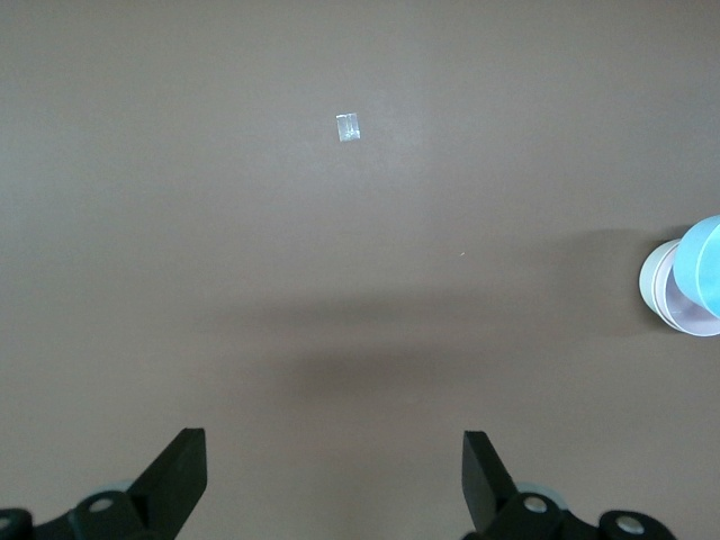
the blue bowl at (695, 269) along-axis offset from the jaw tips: 26.6 cm.
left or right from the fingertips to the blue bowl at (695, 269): Right.
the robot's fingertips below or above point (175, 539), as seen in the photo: Above.
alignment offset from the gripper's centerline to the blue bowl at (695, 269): 33.6 cm right / 4.5 cm up.
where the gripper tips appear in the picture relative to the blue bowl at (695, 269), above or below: Below.
